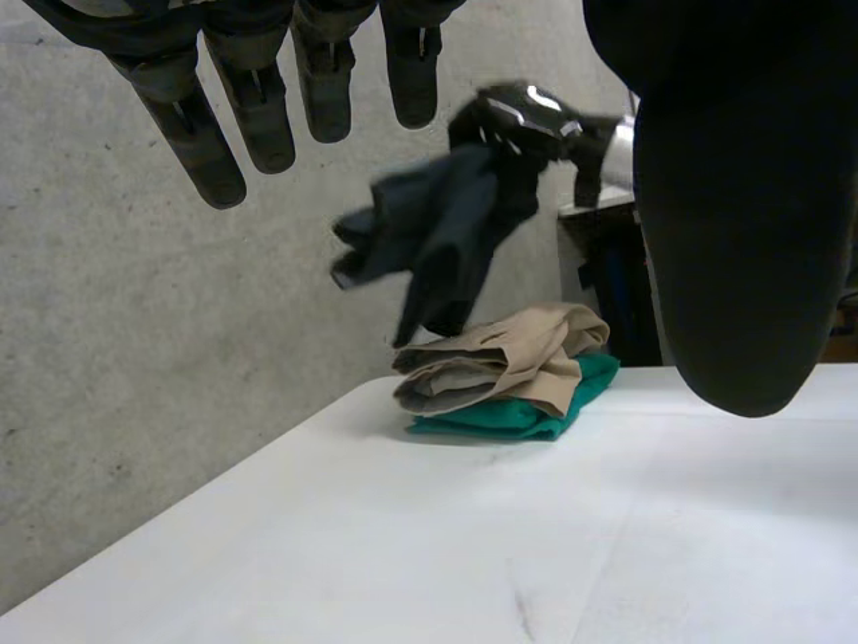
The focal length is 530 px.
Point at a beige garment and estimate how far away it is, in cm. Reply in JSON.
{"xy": [519, 348], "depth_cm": 52.5}
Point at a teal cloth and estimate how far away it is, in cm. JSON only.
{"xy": [507, 419], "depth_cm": 55.4}
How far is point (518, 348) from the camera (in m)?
0.524
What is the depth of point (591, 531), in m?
0.406
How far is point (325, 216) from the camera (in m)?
0.911
